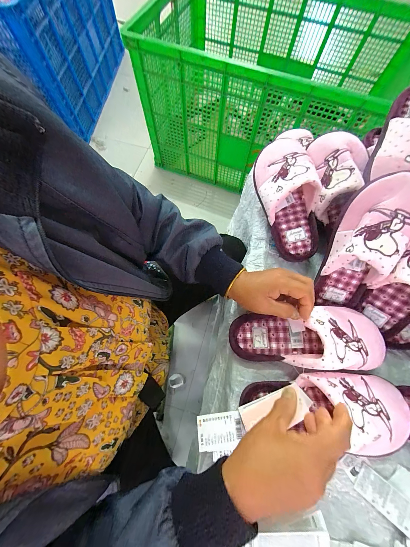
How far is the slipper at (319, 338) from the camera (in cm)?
32.5
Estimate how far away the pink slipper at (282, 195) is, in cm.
39.4
